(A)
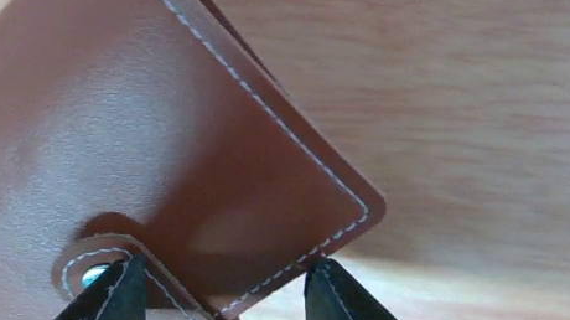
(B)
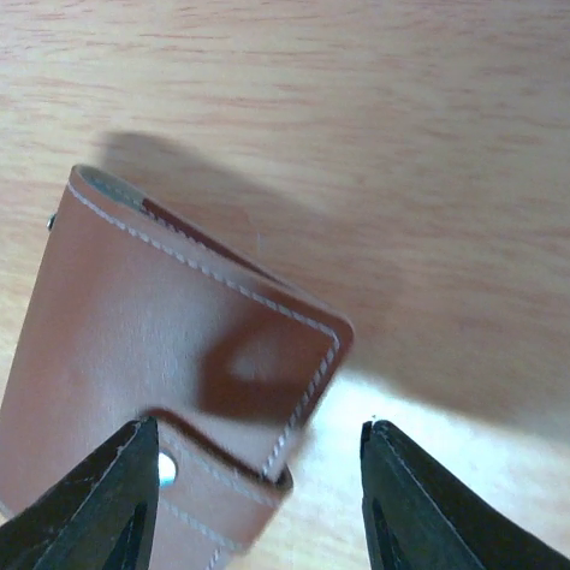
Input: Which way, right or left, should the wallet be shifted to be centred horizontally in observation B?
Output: Right.
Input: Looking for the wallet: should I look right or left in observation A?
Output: Left.
